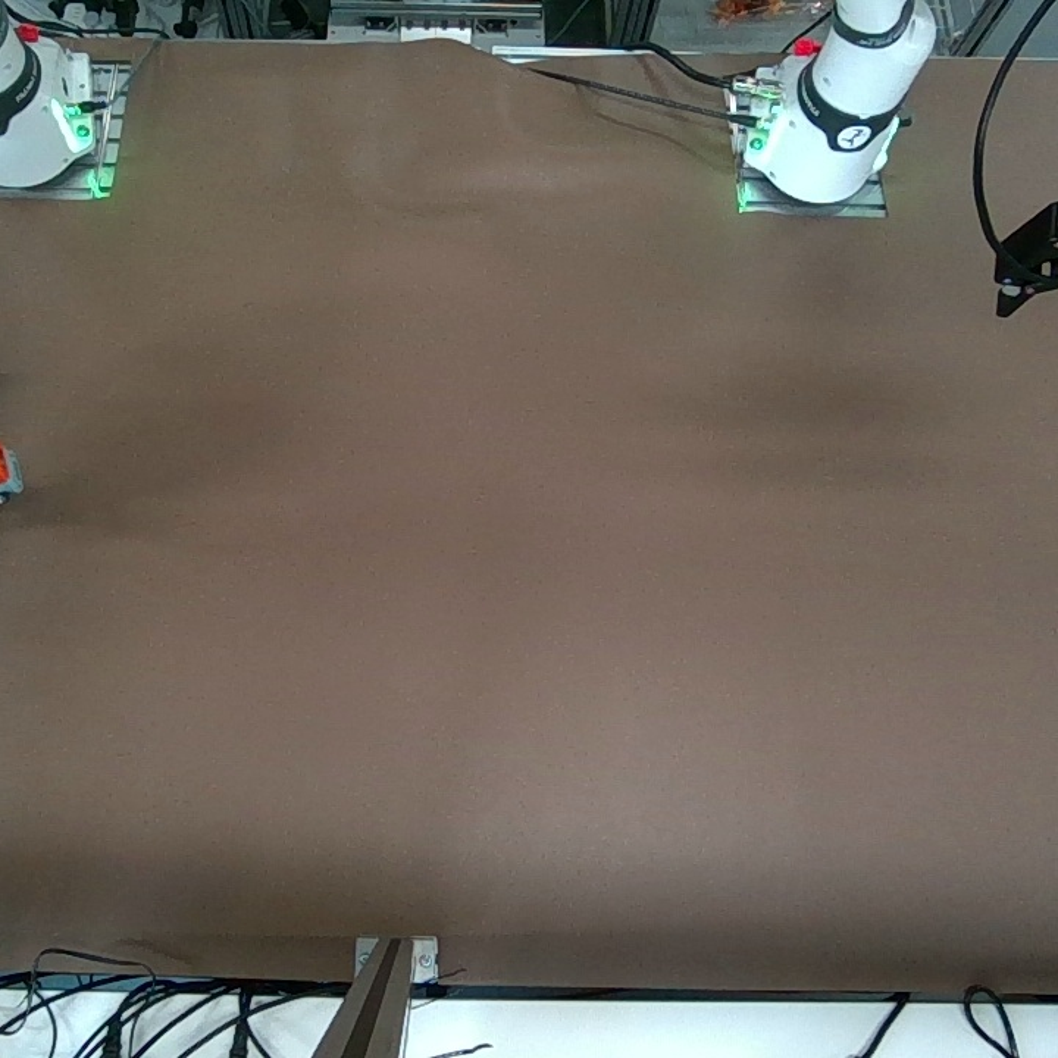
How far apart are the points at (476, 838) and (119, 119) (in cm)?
103.5
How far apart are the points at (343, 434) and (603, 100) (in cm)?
59.6
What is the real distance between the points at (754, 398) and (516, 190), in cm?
40.7
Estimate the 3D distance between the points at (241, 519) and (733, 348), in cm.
63.4
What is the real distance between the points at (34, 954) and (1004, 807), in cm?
101.2
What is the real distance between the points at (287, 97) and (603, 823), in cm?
100.3
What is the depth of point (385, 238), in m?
1.214
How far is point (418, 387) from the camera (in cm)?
116.3
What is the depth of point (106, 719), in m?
1.036
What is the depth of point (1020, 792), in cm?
101.5
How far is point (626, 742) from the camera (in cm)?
102.8
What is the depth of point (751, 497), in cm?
111.9
